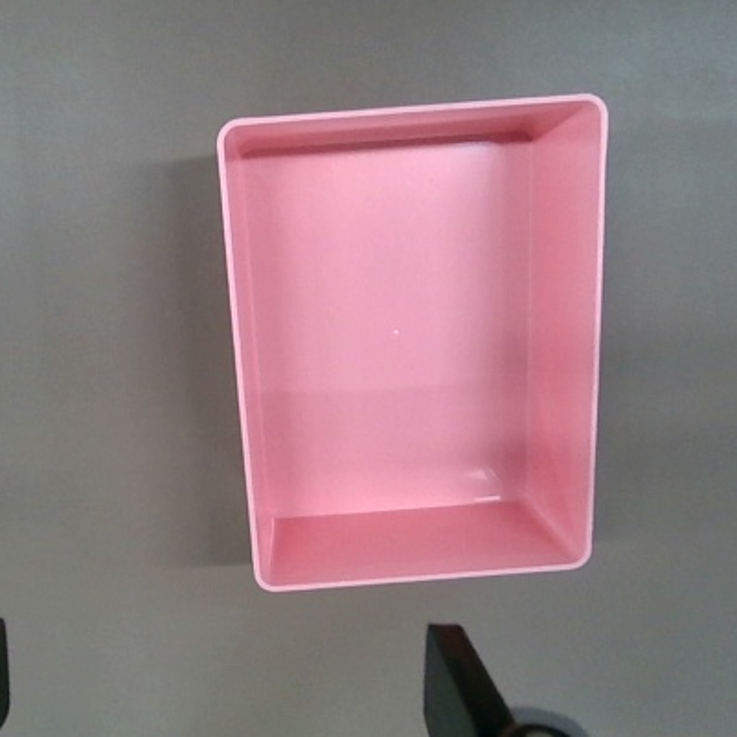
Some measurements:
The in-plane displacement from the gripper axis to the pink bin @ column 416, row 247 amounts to 0.126 meters right and 0.116 meters up.
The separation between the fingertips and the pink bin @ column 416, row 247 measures 0.434 meters.
